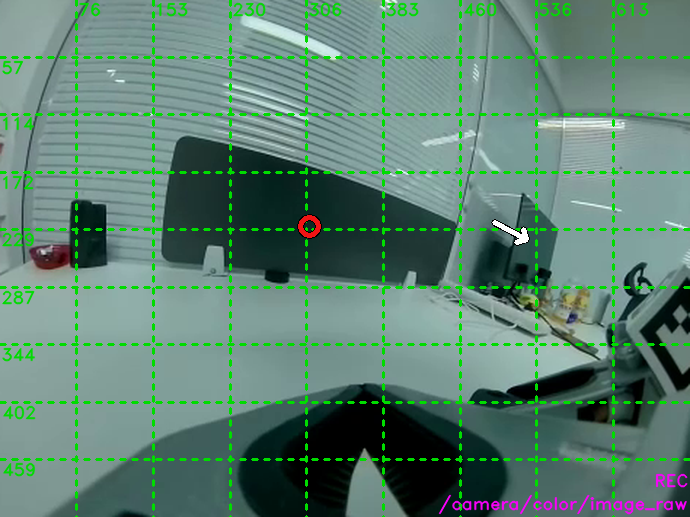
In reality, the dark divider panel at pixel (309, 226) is 24 cm wide.
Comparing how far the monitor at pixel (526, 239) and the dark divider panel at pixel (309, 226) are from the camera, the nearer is the dark divider panel.
